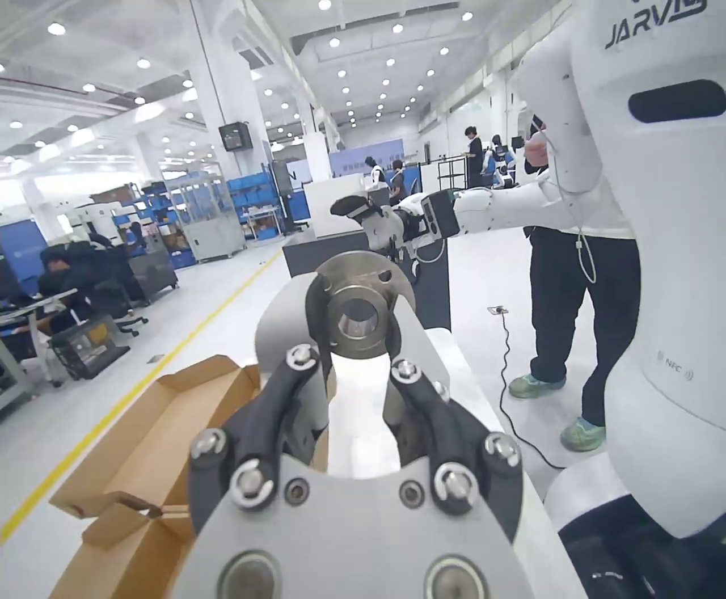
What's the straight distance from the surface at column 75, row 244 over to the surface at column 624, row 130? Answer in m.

4.245 metres

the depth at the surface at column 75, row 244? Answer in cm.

282.2 centimetres

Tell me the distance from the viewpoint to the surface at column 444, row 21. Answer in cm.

466.6 centimetres

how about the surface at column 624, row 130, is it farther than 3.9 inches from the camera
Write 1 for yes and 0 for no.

1

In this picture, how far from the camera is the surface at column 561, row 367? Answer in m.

1.261 metres

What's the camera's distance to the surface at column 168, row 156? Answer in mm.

6192 millimetres

